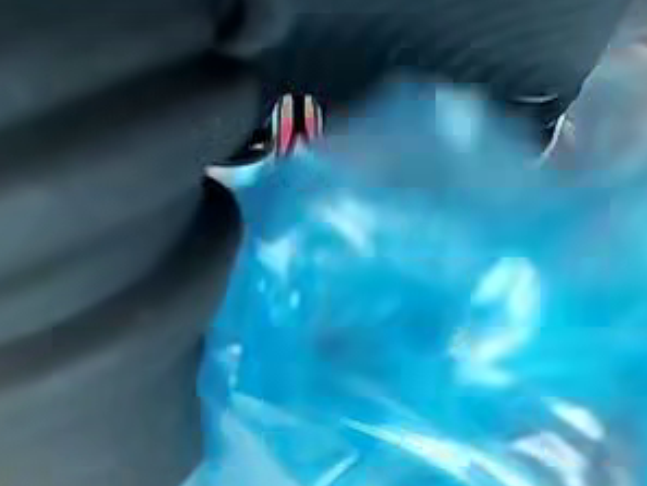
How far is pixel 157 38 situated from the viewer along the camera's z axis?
0.068 m

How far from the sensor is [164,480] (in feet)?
0.311

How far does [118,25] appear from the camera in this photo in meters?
0.064

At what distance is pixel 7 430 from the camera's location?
0.074m

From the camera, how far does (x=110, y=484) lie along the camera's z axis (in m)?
0.088

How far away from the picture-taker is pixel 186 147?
0.239 ft

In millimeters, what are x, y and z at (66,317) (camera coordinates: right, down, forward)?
(-29, 8, 73)

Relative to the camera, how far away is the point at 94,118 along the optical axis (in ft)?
0.216

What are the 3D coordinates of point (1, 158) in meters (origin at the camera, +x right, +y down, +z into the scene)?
(-0.030, -0.008, 0.062)

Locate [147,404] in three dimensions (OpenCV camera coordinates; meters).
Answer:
(-0.023, 0.021, 0.083)

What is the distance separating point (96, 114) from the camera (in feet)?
0.216

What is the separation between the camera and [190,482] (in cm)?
10.0
